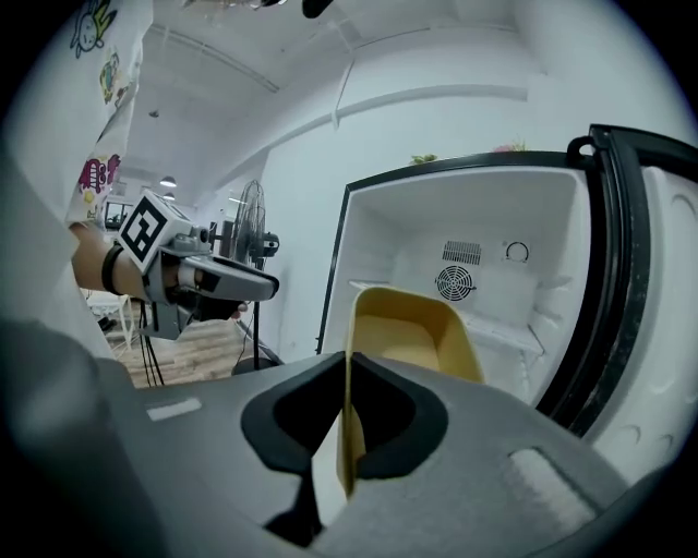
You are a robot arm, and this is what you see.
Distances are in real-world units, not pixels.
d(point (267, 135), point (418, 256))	214.7 centimeters
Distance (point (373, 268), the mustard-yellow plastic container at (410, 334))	27.1 centimeters
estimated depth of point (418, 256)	41.7 centimeters
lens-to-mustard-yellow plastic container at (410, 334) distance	15.3 centimeters
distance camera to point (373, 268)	41.4 centimeters
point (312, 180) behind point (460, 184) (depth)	89.0 centimeters
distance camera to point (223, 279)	13.8 centimeters
